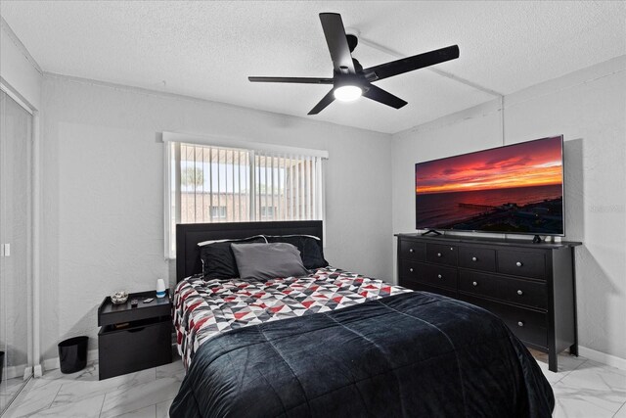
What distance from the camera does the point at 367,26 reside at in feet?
6.81

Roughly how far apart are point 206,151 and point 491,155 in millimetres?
3075

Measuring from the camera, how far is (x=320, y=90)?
10.2 ft

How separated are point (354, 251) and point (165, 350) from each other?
8.56 ft

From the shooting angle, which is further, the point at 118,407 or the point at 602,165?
the point at 602,165

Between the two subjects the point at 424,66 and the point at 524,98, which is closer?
the point at 424,66

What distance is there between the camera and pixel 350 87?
6.61 feet

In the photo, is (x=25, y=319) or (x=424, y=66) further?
(x=25, y=319)

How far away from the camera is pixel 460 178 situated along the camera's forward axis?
3.58 meters

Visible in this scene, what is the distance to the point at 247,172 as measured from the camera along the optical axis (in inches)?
141

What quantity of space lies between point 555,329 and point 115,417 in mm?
3306

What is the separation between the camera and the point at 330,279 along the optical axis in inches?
107

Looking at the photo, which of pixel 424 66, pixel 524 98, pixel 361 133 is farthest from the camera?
pixel 361 133

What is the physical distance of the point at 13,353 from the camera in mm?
2262

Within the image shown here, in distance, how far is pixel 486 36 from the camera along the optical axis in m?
2.21

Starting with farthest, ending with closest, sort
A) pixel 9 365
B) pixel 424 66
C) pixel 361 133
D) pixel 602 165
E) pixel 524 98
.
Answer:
1. pixel 361 133
2. pixel 524 98
3. pixel 602 165
4. pixel 9 365
5. pixel 424 66

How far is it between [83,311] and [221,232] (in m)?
1.38

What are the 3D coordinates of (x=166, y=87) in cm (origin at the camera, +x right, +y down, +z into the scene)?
(-143, -119, 298)

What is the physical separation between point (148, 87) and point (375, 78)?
7.40 feet

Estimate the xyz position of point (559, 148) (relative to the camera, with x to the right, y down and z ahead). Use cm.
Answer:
(220, -54, 271)

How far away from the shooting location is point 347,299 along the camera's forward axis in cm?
211

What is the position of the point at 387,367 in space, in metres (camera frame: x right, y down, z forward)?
(0.32, 0.68, 1.31)

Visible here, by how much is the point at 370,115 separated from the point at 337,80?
77.8 inches
